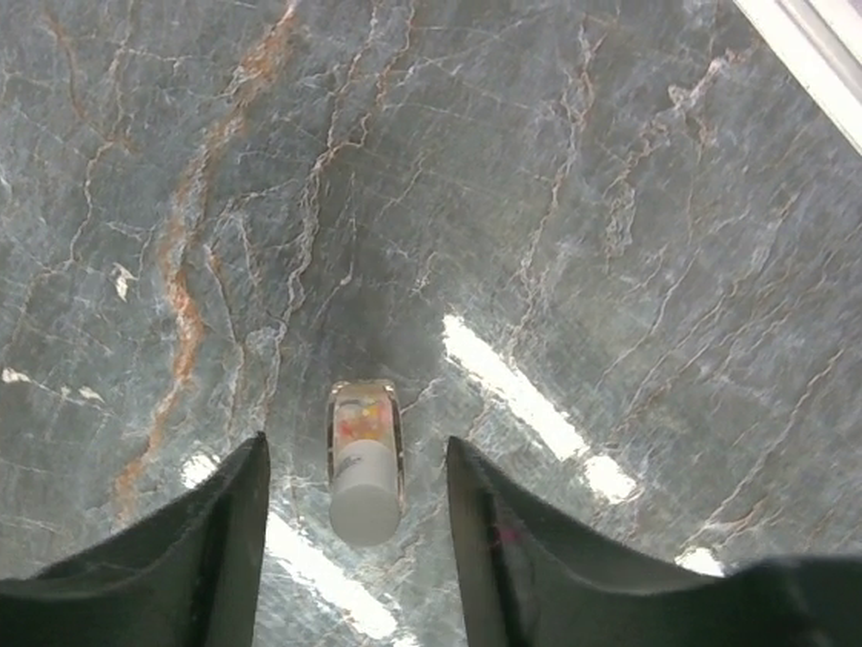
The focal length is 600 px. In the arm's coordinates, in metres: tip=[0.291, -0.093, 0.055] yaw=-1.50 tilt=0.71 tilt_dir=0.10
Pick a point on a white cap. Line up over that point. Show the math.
White cap: pixel (364, 507)
Where the gripper would land: (359, 454)
Offset right in the image ≈ 0.001 m
Offset up in the image ≈ -0.008 m
Image right, in the arm's axes = (cos(yaw), sin(yaw)) = (cos(-1.50), sin(-1.50)) = (0.071, -0.997)
Image up, in the arm's axes = (-sin(yaw), cos(yaw)) = (0.997, 0.071)
Move = offset right * image right + offset up * image up = 0.001 * (0.071, -0.997) + (-0.008) * (0.997, 0.071) = (-0.008, -0.002) m
Target = tip + move = (0.291, -0.093) + (-0.008, -0.002) = (0.283, -0.095) m
Length of the move = sqrt((-0.008)^2 + (-0.002)^2) = 0.008 m
Lined up already (within 0.02 m)? 0.008 < 0.02, so yes
